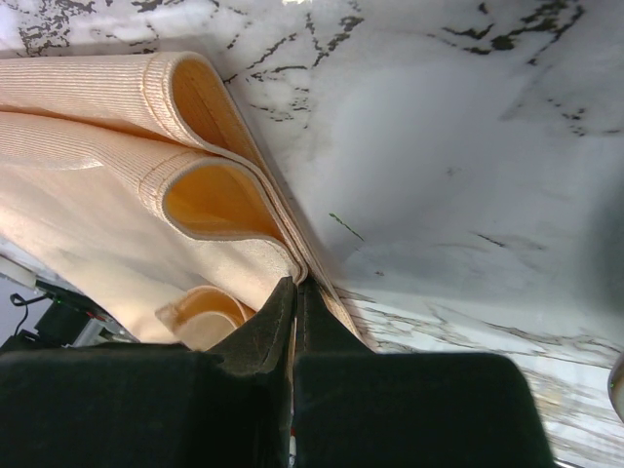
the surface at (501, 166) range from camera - 6.8 centimetres
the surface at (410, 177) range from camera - 8.0 centimetres
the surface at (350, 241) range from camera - 11.2 centimetres
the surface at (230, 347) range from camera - 8.1 centimetres
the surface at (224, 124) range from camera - 8.2 centimetres
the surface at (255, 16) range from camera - 6.1 centimetres
